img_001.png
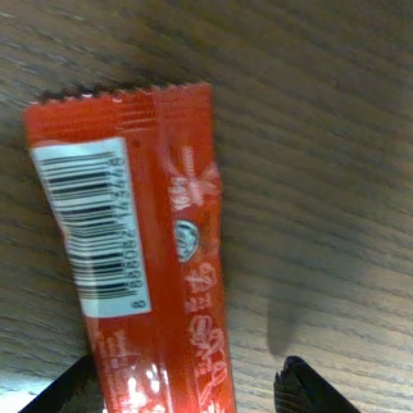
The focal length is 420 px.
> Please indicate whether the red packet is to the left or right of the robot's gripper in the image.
Left
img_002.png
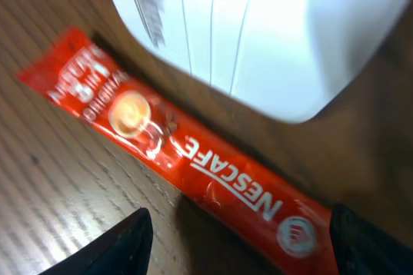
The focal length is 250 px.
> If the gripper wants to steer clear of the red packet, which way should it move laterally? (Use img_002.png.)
Left
